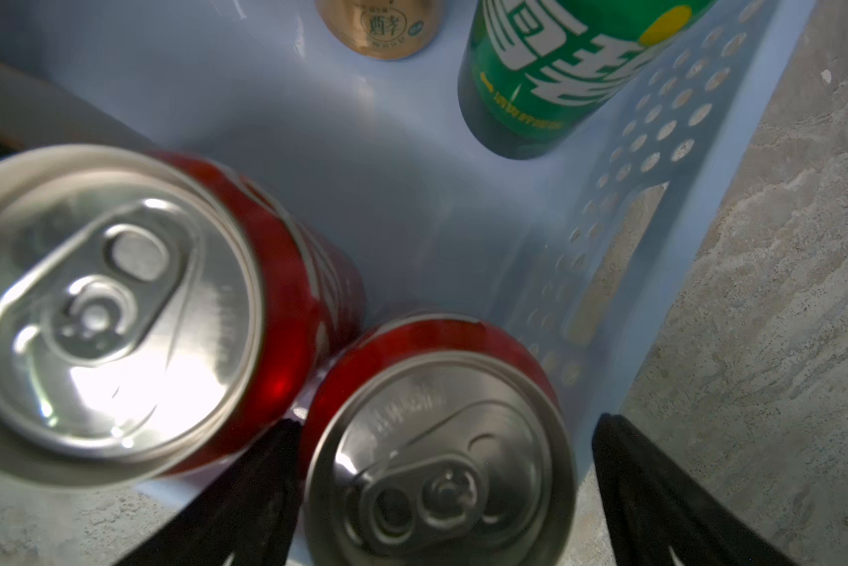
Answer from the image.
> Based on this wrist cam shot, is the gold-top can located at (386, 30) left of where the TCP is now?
yes
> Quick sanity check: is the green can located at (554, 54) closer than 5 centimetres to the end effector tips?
no
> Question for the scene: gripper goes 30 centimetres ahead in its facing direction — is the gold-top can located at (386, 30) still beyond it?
no
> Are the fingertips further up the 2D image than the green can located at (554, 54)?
no
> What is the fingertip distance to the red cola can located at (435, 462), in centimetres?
2.5
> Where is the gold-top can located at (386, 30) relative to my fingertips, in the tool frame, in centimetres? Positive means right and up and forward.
[-2.9, 12.1, 12.9]
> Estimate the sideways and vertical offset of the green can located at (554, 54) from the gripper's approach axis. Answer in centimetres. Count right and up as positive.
[3.4, 10.4]
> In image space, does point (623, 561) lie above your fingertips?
no
